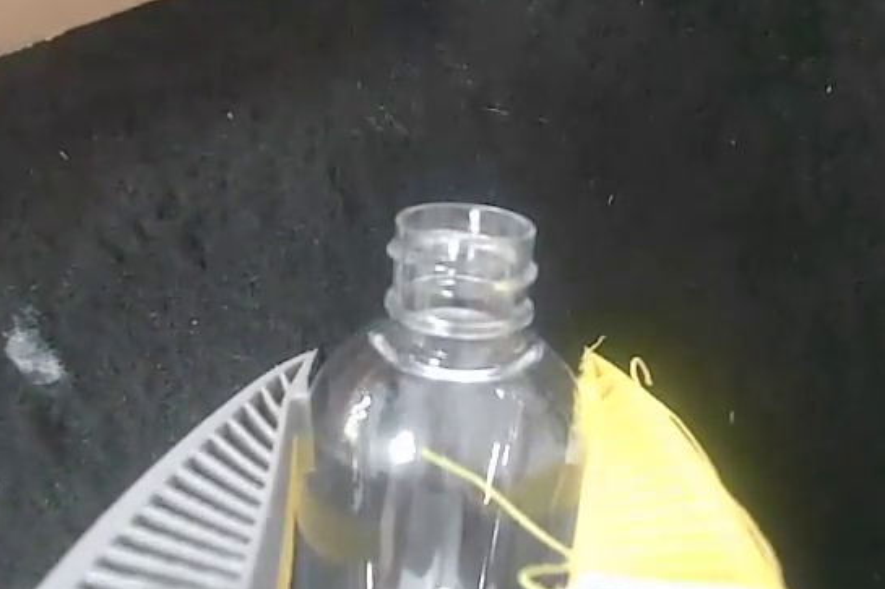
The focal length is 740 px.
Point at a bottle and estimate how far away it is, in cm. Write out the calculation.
Location: (410, 558)
Edge pixels: (304, 435), (574, 444)
Size in the image = √((574 - 304)² + (444 - 435)²) = 270 px
True size ≈ 3.9 cm
Distance = focal length · true size / size in the image = 740 · 3.9 / 270 = 10.7 cm
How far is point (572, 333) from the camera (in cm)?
15.7
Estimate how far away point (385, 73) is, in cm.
15.8
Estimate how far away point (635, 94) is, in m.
0.157
